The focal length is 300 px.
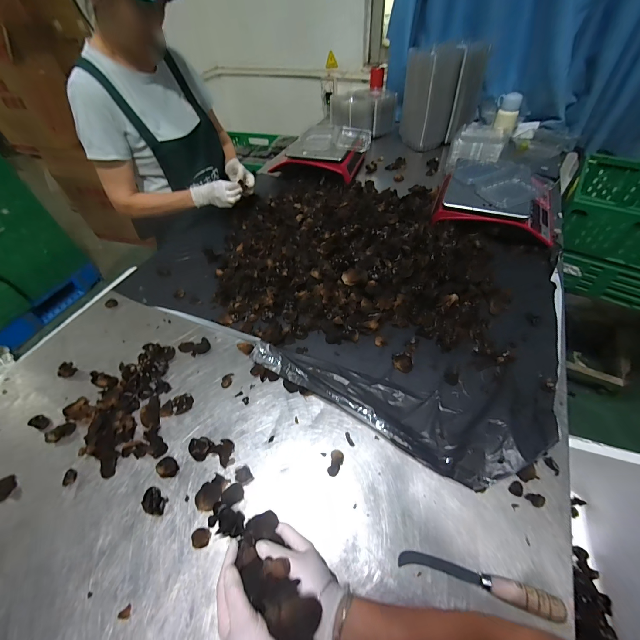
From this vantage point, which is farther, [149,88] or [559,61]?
[559,61]

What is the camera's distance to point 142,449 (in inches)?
21.79

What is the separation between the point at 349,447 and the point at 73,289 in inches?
87.37

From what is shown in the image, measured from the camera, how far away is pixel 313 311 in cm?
72.6

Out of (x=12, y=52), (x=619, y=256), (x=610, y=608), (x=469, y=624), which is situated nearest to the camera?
(x=469, y=624)

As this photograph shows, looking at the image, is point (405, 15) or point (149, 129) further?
point (405, 15)

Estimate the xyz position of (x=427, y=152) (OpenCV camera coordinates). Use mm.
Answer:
(486, -754, 1340)

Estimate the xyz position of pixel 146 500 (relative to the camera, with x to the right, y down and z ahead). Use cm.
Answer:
(-28.7, 29.9, 49.3)

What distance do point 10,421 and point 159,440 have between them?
321 mm

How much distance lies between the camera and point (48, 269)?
1791mm

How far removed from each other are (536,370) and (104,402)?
870 mm

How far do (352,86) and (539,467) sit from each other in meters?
2.114

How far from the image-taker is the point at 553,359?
61.6 cm

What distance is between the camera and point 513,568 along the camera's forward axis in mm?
420

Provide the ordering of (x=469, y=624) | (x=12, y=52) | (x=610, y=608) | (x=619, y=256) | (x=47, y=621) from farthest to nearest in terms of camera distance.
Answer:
(x=12, y=52), (x=619, y=256), (x=610, y=608), (x=47, y=621), (x=469, y=624)

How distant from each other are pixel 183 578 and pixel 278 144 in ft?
6.013

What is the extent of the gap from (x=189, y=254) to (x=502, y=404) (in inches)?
35.57

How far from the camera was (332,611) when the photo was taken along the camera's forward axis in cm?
32.8

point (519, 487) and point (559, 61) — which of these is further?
point (559, 61)

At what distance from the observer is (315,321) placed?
71.3cm

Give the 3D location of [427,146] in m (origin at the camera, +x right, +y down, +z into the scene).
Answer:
(0.470, -0.763, 1.308)

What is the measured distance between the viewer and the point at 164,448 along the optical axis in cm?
55.6

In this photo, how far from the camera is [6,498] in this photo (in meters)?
0.523
